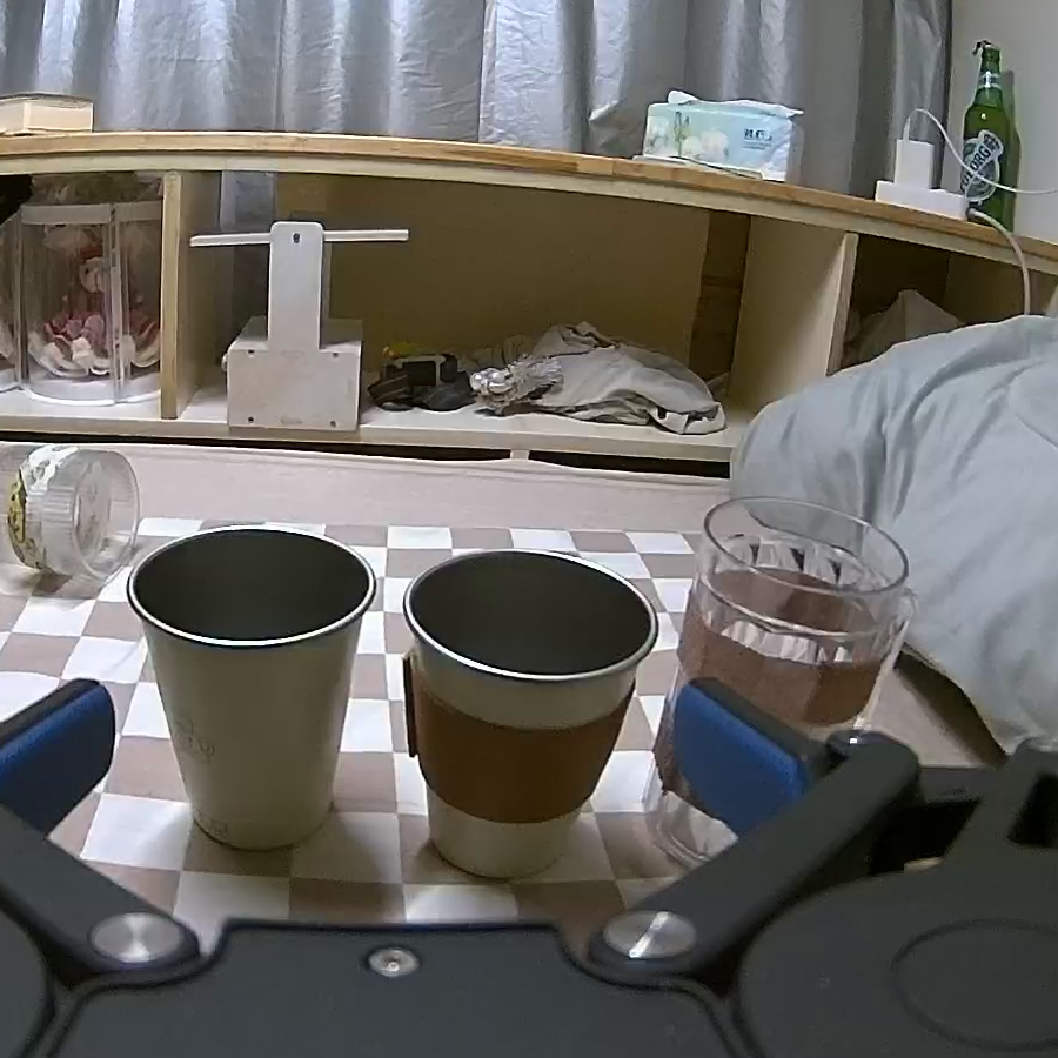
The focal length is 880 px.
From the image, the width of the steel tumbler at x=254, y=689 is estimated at 0.066 m.
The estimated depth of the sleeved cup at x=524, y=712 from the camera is 0.254 m.
